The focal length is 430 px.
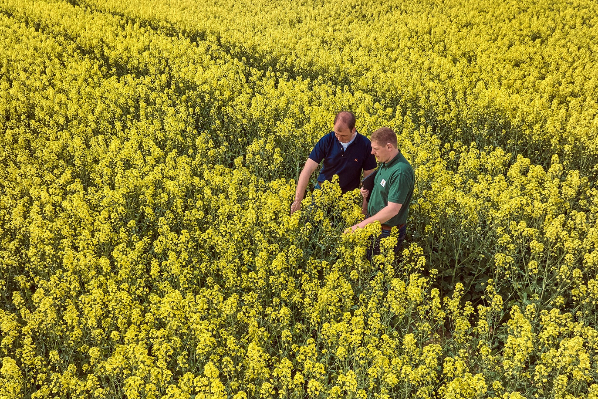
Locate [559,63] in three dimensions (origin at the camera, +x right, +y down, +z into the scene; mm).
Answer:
(8158, -4226, 13881)

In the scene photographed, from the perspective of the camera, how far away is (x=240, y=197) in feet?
24.2

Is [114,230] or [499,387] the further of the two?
[114,230]

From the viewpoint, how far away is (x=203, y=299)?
4959mm

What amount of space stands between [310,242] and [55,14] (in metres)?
18.9

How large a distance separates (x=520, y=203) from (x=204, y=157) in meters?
5.79

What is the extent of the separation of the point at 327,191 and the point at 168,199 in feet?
9.41

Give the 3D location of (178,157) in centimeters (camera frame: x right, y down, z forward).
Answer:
(-248, -86, 876)

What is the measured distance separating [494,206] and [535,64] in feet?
29.5

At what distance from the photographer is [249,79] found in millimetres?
13117

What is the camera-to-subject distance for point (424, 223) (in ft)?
24.2

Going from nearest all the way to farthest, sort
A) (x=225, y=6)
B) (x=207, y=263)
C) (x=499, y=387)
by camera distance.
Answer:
(x=499, y=387), (x=207, y=263), (x=225, y=6)

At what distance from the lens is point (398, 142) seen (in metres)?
8.95

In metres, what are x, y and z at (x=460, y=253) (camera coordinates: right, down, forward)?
(2.53, 0.86, 6.74)

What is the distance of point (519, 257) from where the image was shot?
6693mm

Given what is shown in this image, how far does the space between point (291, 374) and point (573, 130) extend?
810 centimetres

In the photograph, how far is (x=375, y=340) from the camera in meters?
4.62

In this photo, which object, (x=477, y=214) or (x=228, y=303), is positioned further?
(x=477, y=214)

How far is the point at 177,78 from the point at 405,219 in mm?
9203

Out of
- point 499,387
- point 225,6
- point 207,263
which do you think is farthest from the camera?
point 225,6

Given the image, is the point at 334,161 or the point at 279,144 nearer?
the point at 334,161

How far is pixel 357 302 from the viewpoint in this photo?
576 cm

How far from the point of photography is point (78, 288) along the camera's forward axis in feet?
17.2
